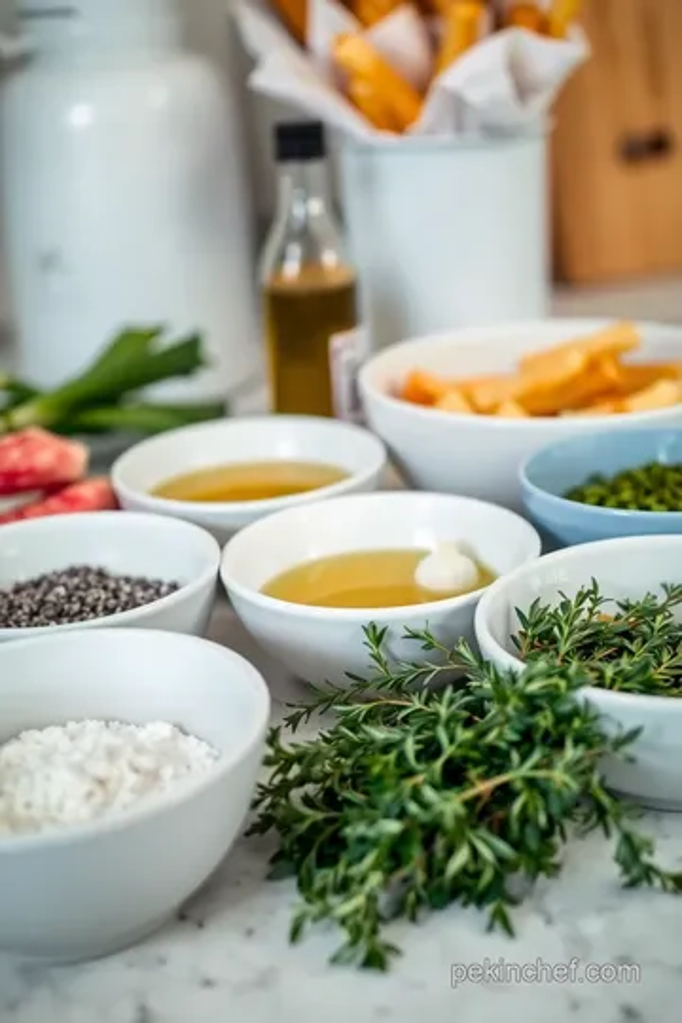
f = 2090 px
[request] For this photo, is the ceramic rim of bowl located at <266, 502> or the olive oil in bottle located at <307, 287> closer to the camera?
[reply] The ceramic rim of bowl.
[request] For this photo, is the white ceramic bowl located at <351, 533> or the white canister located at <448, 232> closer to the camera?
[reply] The white ceramic bowl.
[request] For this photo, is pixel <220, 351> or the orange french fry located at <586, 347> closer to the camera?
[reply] The orange french fry located at <586, 347>.
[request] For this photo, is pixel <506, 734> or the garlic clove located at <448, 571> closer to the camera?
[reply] Pixel <506, 734>.
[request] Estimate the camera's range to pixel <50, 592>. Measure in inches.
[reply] 33.1 in.
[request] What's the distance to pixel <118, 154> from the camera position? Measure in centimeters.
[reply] 108.3 cm.
